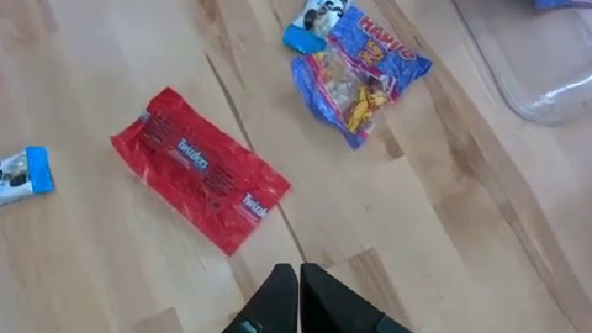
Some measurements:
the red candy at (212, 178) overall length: 10.8 cm.
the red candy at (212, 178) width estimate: 5.7 cm.
